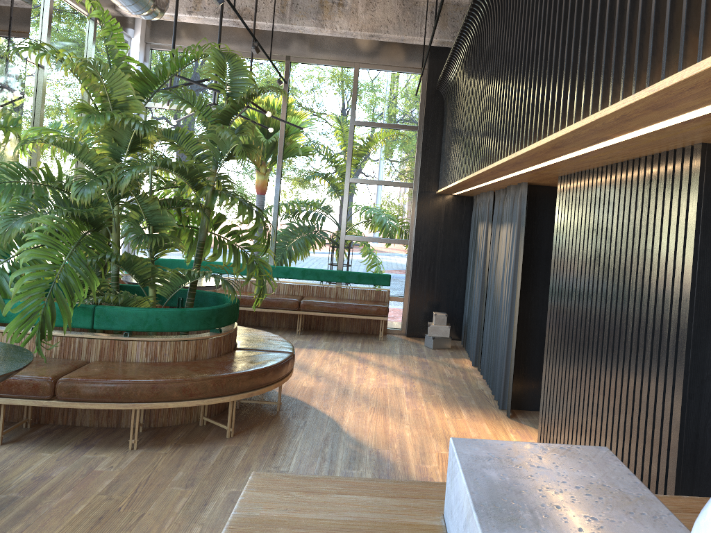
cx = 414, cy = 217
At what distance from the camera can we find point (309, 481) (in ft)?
4.27

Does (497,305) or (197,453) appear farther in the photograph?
(497,305)

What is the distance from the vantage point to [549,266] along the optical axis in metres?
5.54

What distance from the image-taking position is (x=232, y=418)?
4327 mm

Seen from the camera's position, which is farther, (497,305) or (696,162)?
(497,305)

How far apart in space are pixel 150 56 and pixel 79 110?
4402 millimetres

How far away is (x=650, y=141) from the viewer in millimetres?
2577

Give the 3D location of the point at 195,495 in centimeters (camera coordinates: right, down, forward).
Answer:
(-121, 154, 342)

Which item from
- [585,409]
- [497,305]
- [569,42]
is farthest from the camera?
[497,305]

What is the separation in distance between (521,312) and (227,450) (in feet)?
8.92

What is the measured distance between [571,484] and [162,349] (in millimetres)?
4000

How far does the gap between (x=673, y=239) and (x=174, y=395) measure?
316cm

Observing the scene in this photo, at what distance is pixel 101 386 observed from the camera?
12.7 ft

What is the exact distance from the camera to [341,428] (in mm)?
4682

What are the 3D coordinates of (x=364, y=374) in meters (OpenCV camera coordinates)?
(-0.51, 1.62, 6.35)

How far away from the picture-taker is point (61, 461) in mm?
3712

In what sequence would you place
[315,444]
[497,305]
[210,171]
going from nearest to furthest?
[315,444]
[210,171]
[497,305]

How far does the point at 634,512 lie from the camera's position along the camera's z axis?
936 millimetres

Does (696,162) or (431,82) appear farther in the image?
(431,82)

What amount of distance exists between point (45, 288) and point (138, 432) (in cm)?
117

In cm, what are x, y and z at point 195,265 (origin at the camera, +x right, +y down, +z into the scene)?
(-180, 40, 508)

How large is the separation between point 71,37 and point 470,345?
19.1 ft

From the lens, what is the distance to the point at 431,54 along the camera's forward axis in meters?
8.59
